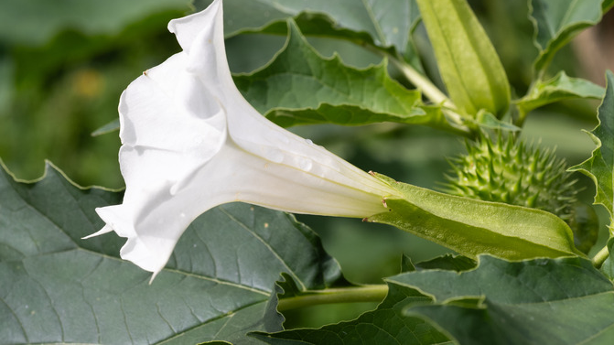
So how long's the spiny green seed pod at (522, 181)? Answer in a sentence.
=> The span of the spiny green seed pod at (522, 181) along its longest direction is 0.038 meters.
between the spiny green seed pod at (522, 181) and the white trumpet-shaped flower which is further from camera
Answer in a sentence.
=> Comparing the white trumpet-shaped flower and the spiny green seed pod at (522, 181), the more distant object is the spiny green seed pod.
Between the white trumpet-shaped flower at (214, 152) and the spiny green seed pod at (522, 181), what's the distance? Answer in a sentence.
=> The segment joining the white trumpet-shaped flower at (214, 152) and the spiny green seed pod at (522, 181) has a length of 0.095 meters.
